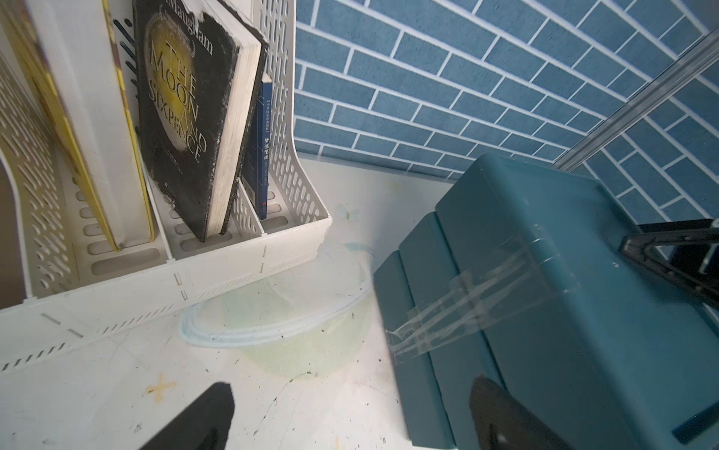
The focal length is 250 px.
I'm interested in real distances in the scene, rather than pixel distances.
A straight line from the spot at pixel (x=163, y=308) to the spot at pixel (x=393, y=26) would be 0.440 m long.
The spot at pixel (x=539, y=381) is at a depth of 0.161 m.
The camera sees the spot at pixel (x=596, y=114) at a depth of 0.571 m.
